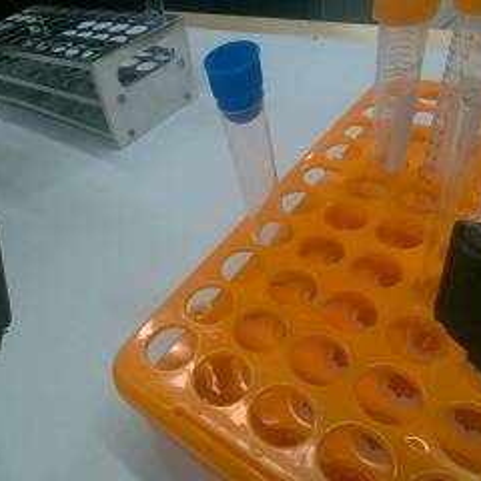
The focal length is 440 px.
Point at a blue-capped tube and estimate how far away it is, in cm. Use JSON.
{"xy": [233, 63], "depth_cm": 12.8}
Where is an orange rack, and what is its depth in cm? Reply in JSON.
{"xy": [295, 367], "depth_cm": 14.1}
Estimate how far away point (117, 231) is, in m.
0.29
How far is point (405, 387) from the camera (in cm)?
13.2
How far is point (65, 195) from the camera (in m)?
0.33
